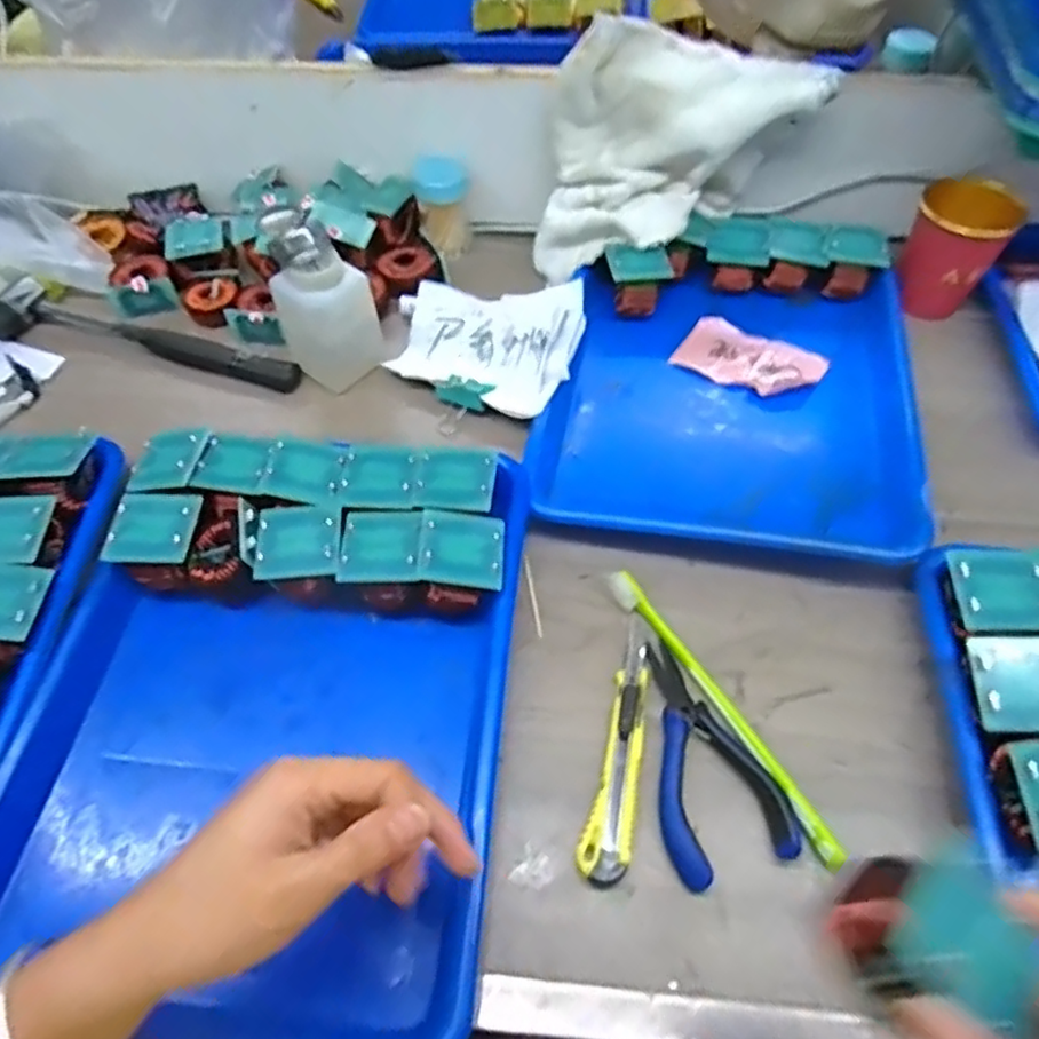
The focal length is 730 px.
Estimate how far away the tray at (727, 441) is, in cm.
52.4
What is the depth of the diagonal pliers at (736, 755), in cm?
38.3
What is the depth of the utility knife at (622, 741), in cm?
39.0
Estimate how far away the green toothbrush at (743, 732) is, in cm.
39.8
